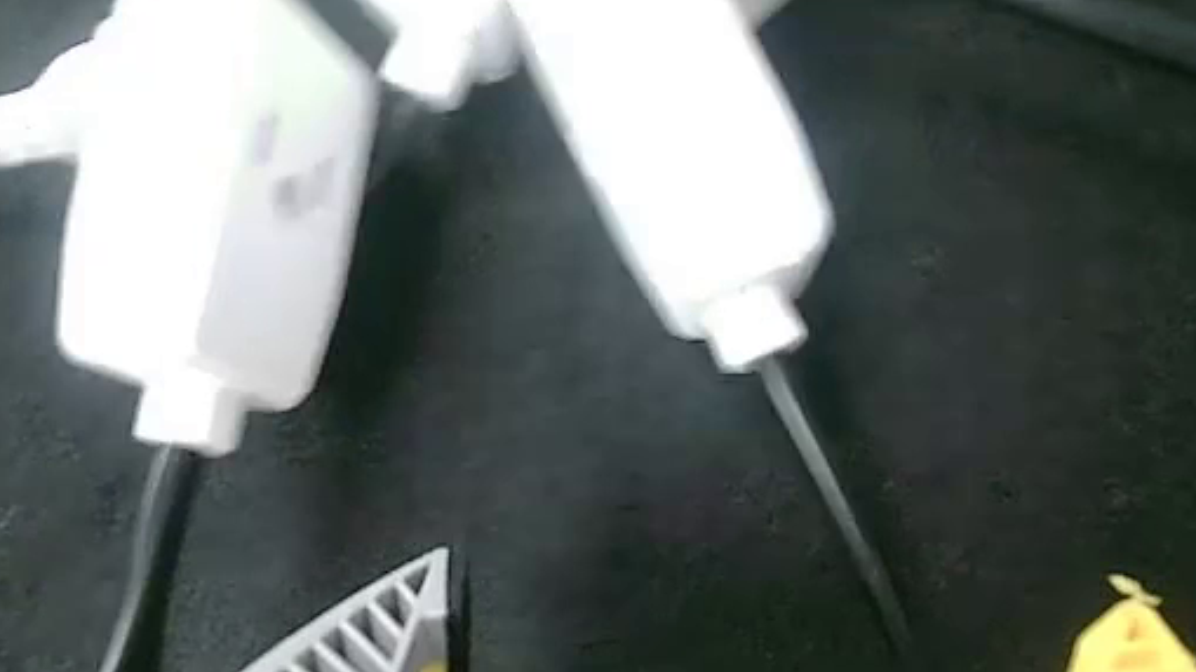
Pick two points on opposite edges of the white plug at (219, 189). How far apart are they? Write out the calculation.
True size: about 5.1 cm
Edges: (60, 310), (371, 76)
Apparent size = sqrt((371 - 60)^2 + (310 - 76)^2) = 389 px
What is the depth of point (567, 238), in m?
0.151
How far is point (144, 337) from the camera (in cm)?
12.1
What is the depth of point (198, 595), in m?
0.154
